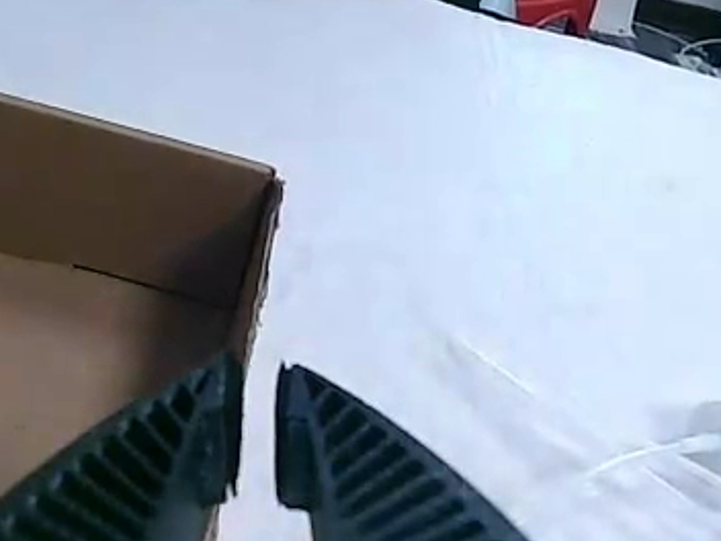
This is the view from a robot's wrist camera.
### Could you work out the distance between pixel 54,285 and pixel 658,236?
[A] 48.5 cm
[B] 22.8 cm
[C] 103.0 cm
[B]

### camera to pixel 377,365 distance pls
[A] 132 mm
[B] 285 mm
[B]

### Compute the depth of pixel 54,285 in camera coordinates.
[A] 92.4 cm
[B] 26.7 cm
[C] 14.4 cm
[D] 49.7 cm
[B]

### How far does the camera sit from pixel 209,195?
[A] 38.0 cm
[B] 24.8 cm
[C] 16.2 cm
[B]

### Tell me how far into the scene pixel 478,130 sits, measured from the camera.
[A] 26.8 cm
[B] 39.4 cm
[B]

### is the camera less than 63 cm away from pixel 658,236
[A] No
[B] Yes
[B]

